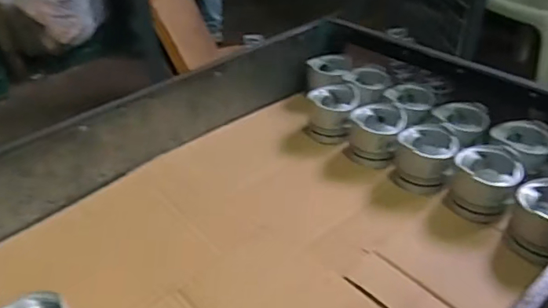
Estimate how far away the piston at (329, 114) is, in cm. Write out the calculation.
Endpoints: (332, 84), (332, 144)
Real span ≈ 13.0 cm
Span in pixels = 144 − 84 = 60 px
Focal length ≈ 490 px
Depth = focal length × real span / span in pixels = 490 × 13.0 / 60 = 106.2 cm
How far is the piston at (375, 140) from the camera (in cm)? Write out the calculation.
Endpoints: (386, 103), (364, 165)
Real span ≈ 13.2 cm
Span in pixels = √((386 − 364)² + (165 − 103)²) = 66 px
Depth = focal length × real span / span in pixels = 490 × 13.2 / 66 = 98.0 cm
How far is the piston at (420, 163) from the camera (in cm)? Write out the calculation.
Endpoints: (436, 125), (407, 190)
Real span ≈ 13.4 cm
Span in pixels = √((436 − 407)² + (190 − 125)²) = 71 px
Depth = focal length × real span / span in pixels = 490 × 13.4 / 71 = 92.5 cm
